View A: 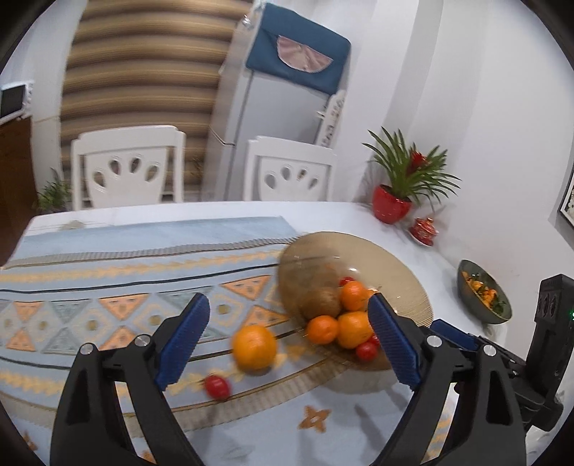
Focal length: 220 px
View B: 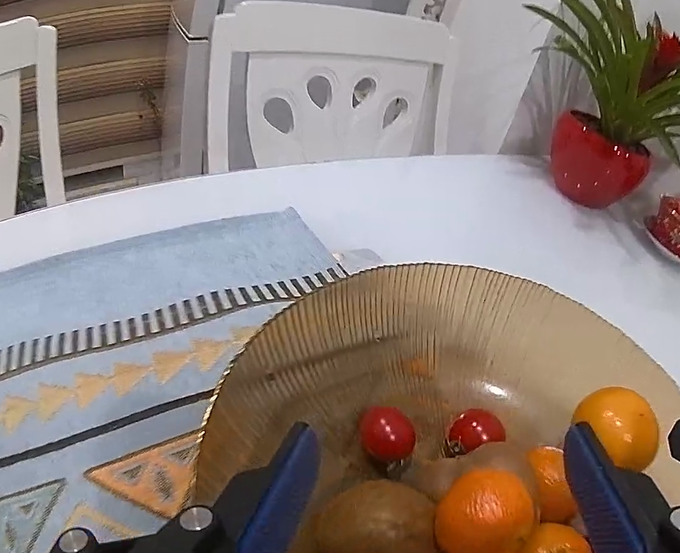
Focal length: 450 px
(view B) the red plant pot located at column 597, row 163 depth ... 525 mm
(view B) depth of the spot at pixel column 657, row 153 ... 586 mm
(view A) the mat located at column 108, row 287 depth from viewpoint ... 249 mm
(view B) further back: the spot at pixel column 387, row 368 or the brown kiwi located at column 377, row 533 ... the spot at pixel column 387, row 368
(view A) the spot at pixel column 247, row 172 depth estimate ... 662 mm
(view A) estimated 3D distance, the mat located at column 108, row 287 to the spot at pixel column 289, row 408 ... 307 mm
